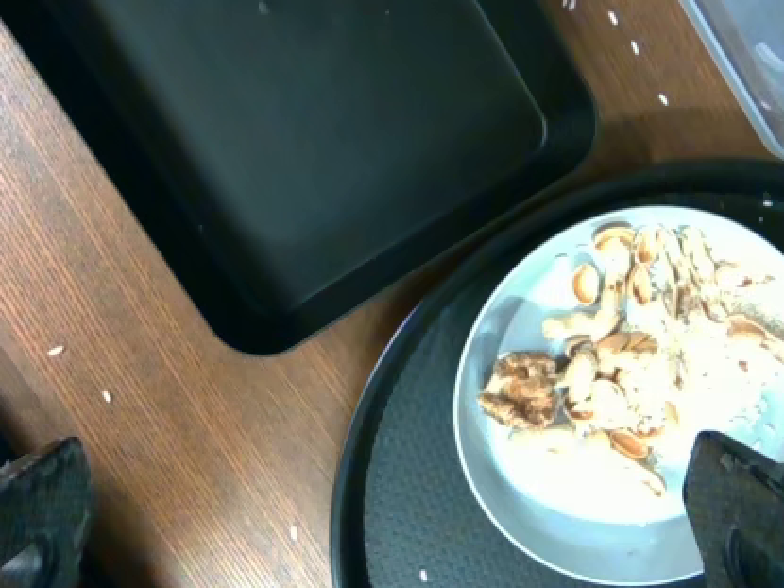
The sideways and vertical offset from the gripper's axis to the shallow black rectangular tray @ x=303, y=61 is 4 centimeters to the left and 3 centimeters up.
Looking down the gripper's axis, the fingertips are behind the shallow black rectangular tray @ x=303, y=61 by 22 centimeters.
